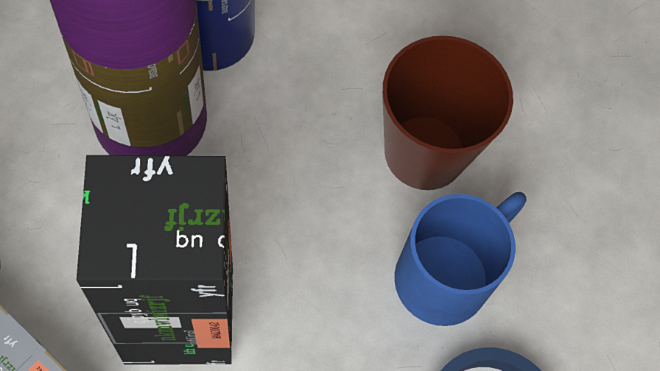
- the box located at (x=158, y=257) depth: 51 centimetres
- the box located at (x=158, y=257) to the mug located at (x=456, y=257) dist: 29 centimetres
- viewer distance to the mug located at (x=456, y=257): 74 centimetres
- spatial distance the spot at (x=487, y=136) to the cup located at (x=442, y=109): 7 centimetres
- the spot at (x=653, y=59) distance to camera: 82 centimetres
